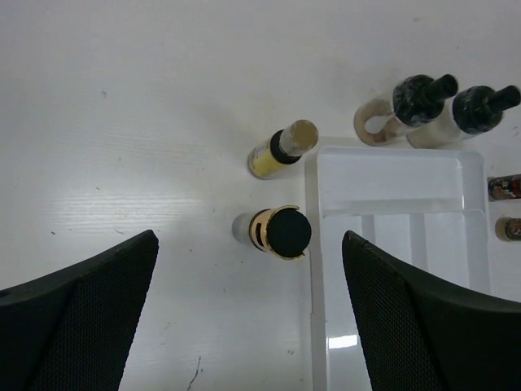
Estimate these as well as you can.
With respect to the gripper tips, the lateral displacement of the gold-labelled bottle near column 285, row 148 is 28 mm to the right.
